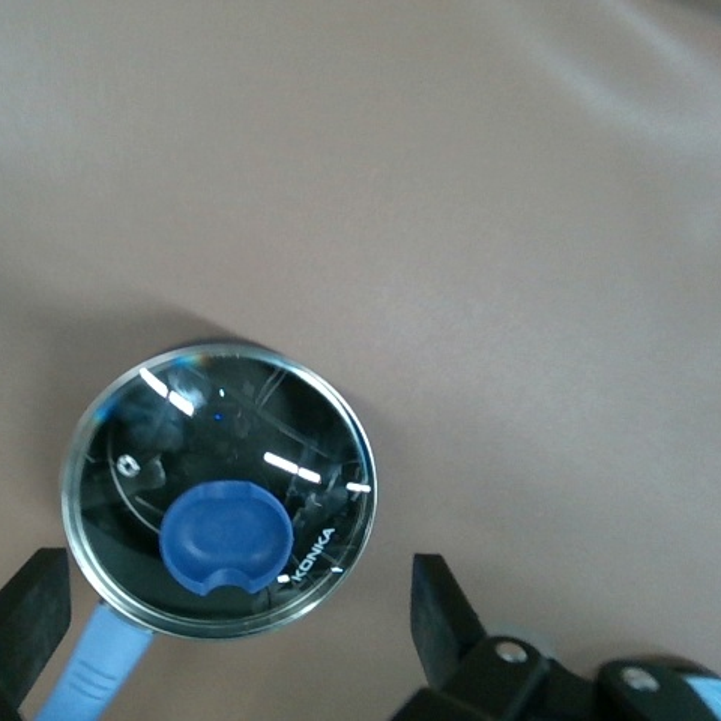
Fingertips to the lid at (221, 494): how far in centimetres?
9.9
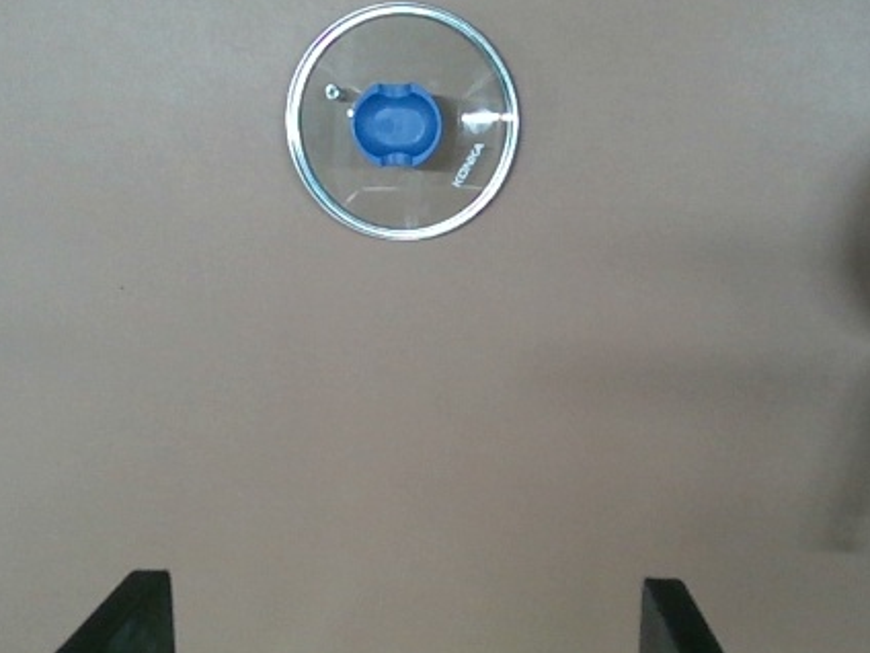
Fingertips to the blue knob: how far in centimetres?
42.8
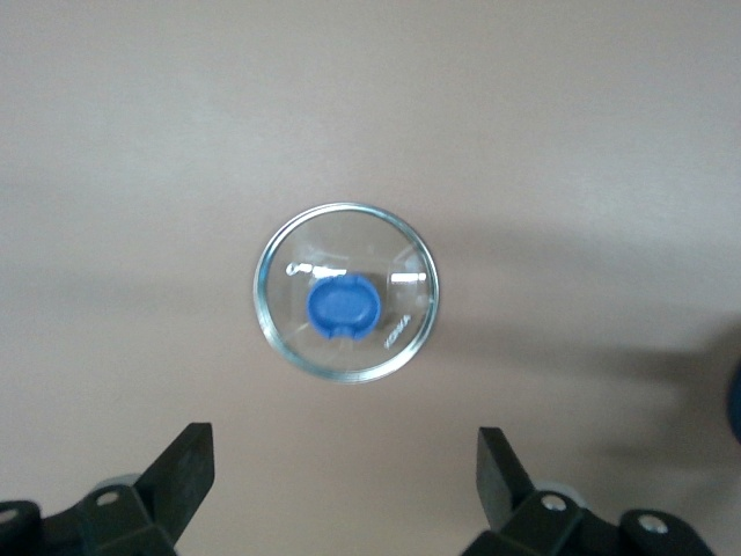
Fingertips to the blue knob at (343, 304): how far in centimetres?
21.2
